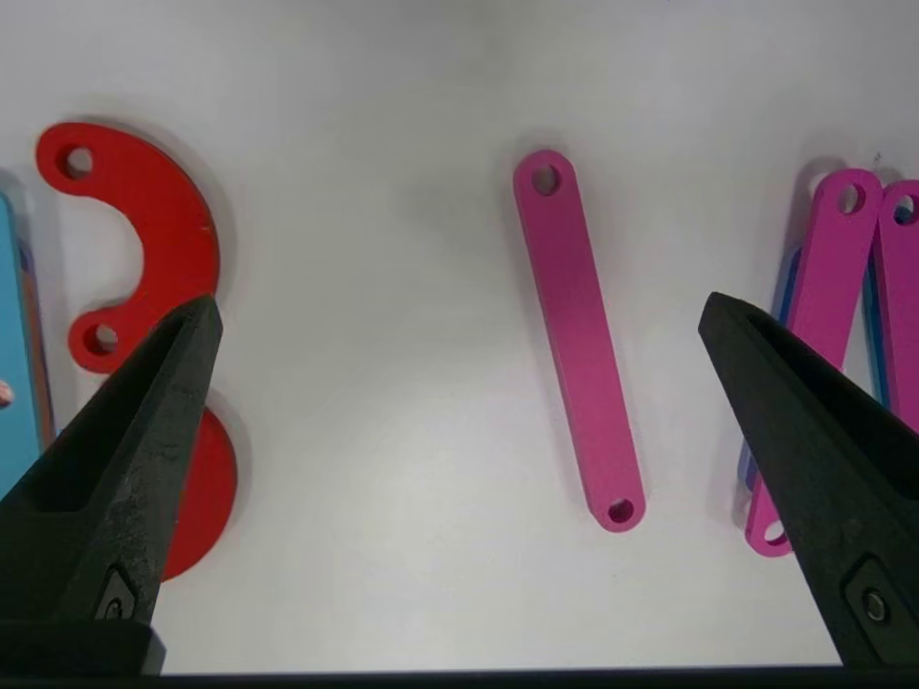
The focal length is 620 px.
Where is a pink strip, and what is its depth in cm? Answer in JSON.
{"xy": [549, 204], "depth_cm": 18.3}
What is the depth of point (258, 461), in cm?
20.1
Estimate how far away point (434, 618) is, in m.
0.219
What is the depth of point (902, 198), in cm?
19.3
